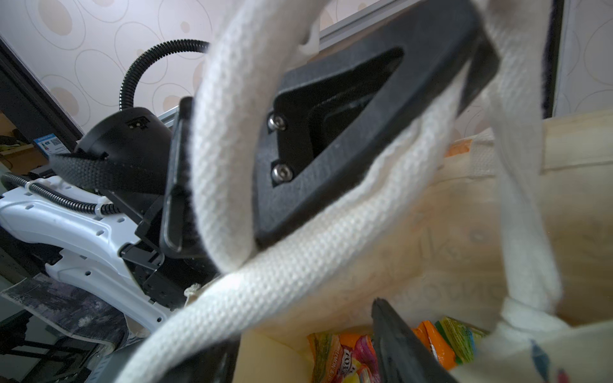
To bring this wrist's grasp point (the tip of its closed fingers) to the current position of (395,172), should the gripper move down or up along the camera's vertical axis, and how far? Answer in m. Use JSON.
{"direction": "up", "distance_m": 0.055}

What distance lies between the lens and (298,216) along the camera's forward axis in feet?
0.215

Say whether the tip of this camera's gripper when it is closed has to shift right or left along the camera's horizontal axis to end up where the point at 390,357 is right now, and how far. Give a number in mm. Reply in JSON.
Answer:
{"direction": "right", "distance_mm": 30}

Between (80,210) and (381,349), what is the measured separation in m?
0.283

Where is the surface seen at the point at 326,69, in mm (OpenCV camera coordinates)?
(7, -39, 74)

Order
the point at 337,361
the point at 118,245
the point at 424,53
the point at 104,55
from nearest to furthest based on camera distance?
the point at 424,53 → the point at 118,245 → the point at 337,361 → the point at 104,55

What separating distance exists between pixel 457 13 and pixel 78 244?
33.2 cm

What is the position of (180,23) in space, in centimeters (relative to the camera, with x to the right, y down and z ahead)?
(-25.7, -31.9, 43.7)

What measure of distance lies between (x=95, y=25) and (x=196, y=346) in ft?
2.176

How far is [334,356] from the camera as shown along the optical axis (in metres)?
0.236

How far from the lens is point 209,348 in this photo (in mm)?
62

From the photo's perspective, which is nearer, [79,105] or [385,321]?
[385,321]

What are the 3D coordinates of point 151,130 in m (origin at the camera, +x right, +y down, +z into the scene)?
(-0.107, -0.039, 0.147)

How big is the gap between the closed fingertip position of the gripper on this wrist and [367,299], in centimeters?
16.3

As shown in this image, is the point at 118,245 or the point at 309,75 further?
the point at 118,245

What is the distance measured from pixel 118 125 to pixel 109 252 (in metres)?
0.137

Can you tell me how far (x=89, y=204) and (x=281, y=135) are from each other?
0.801 ft

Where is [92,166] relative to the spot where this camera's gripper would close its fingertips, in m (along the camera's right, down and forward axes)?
(-0.121, -0.063, 0.027)

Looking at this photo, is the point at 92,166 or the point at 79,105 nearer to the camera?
the point at 92,166

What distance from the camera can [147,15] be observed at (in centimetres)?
43.2

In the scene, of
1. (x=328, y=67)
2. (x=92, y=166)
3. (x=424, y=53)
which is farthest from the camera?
(x=92, y=166)

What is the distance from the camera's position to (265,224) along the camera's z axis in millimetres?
68

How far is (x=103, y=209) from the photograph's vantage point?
0.683 feet

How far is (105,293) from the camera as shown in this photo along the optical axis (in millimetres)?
289

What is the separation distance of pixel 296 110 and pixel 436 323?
23.5 cm

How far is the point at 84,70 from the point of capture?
476mm

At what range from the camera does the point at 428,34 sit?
52 millimetres
